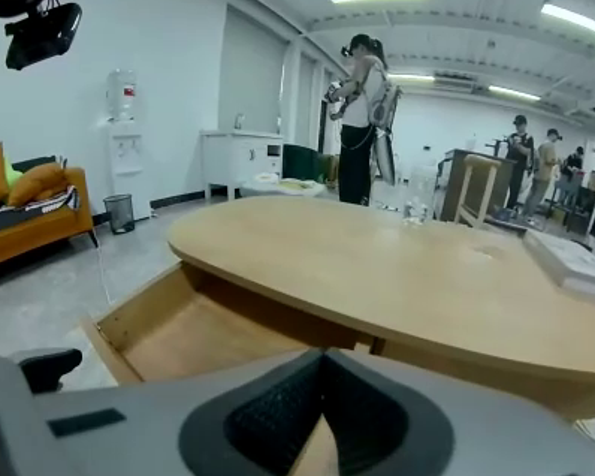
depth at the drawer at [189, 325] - 0.3 m
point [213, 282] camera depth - 0.4 m
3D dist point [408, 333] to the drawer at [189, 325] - 0.3 m
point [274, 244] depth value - 0.4 m
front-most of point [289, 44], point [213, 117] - point [213, 117]
